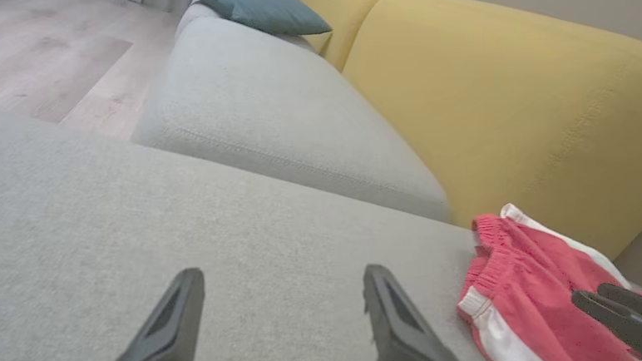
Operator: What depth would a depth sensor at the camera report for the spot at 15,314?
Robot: 18.1cm
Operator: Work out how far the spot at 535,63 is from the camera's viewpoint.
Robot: 76.8cm
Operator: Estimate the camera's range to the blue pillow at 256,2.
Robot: 162.2cm
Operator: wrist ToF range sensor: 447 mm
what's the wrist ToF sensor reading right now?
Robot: The wrist ToF sensor reads 447 mm.
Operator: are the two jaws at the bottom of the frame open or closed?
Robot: open, with a gap between them
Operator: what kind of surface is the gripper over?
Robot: It's over the grey fabric seat of a sofa.
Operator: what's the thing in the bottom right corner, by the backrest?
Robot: red and white clothing, looks like shorts
